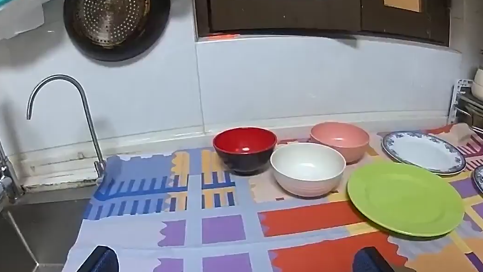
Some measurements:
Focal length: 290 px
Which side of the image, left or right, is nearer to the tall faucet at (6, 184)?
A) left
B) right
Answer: A)
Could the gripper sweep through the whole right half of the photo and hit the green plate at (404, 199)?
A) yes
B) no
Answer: A)
